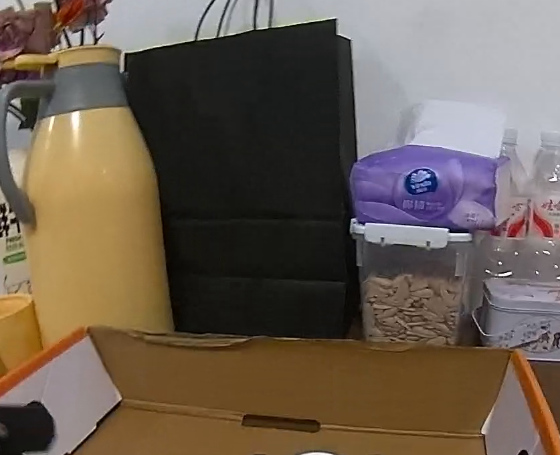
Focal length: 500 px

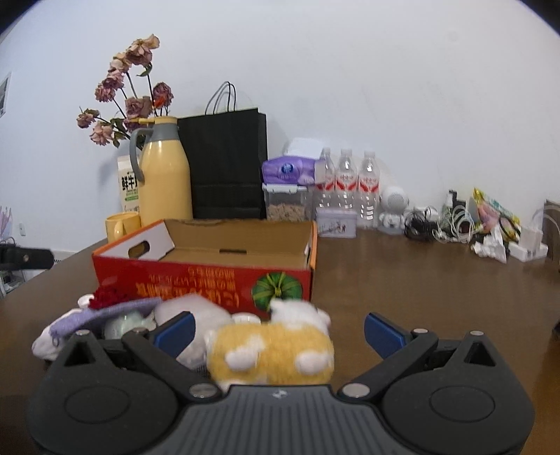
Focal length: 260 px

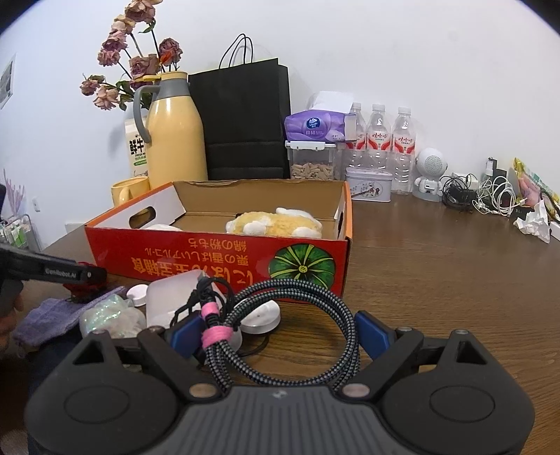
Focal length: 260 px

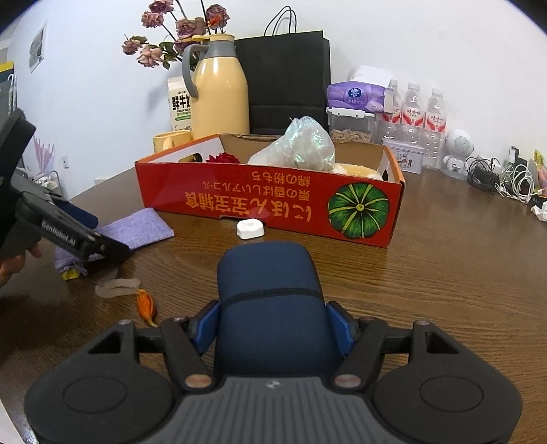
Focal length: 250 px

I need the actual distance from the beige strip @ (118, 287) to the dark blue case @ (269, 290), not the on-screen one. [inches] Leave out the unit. 6.1
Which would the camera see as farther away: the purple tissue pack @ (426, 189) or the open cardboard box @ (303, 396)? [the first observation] purple tissue pack
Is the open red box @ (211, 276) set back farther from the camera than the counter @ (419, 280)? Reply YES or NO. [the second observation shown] NO
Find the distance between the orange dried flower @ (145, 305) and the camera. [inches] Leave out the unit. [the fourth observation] 6.6
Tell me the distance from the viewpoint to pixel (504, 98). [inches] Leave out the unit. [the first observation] 20.8
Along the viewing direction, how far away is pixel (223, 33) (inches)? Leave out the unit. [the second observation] 23.8
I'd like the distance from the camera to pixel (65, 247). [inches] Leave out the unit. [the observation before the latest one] 15.7
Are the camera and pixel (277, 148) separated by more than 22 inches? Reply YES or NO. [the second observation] YES
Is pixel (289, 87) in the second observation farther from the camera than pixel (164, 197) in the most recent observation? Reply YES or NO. YES
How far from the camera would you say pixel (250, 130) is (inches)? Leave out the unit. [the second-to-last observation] 22.1
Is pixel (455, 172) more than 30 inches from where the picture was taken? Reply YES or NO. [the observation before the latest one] NO
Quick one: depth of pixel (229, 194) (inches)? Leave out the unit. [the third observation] 18.0
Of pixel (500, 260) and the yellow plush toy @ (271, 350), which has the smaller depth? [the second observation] yellow plush toy @ (271, 350)
